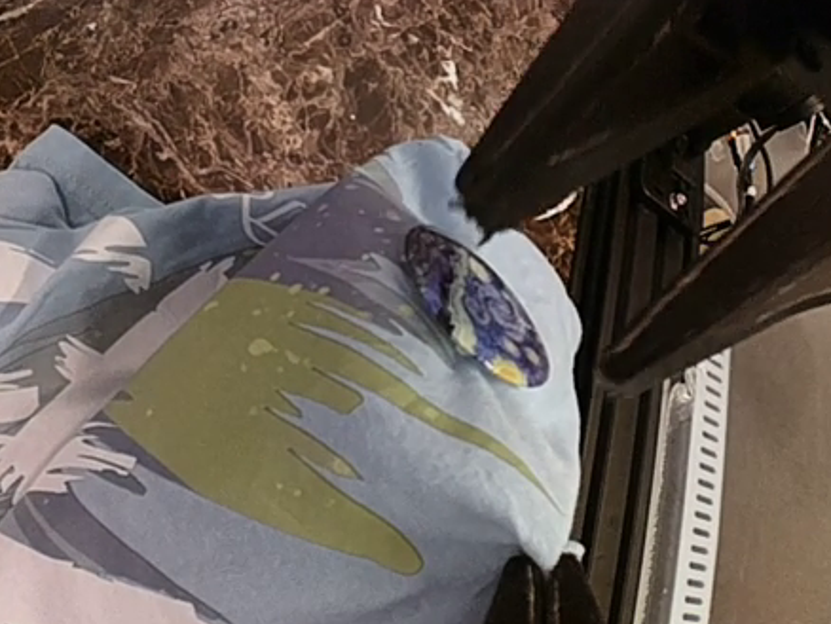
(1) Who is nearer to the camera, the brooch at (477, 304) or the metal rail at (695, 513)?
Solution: brooch
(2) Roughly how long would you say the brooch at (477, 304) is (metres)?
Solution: 0.045
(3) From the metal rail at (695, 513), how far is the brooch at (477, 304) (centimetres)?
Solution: 30.8
